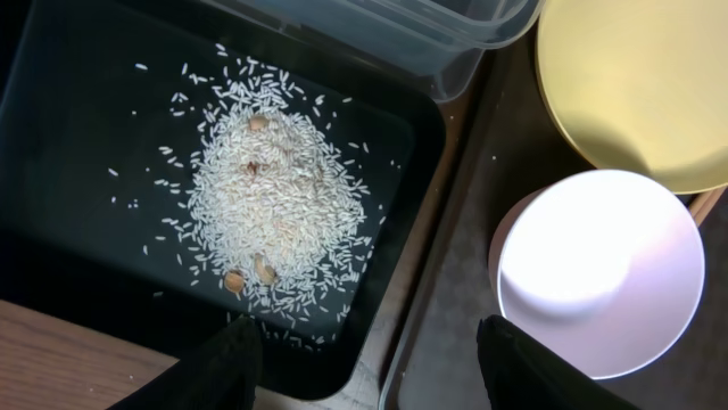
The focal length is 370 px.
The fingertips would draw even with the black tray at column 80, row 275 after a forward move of 5 in.
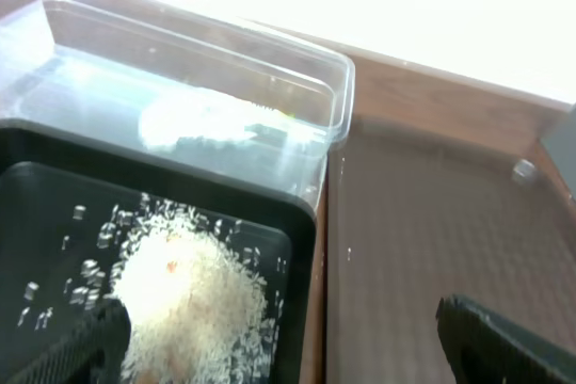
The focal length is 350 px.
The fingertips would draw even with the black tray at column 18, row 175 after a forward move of 8 in.
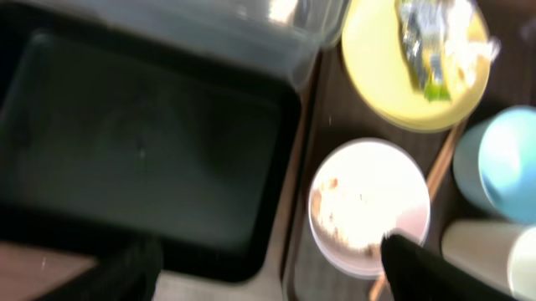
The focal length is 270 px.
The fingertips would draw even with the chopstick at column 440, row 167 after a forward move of 8 in.
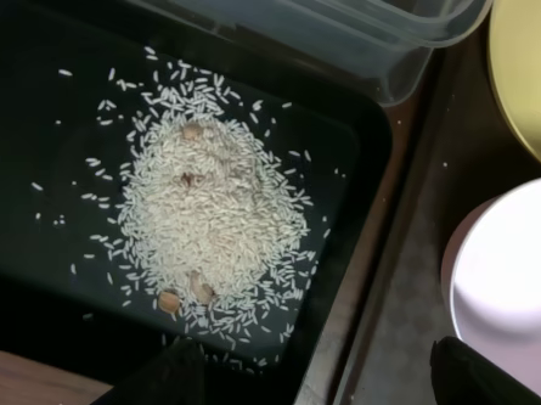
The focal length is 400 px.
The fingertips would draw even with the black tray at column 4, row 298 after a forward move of 5 in.
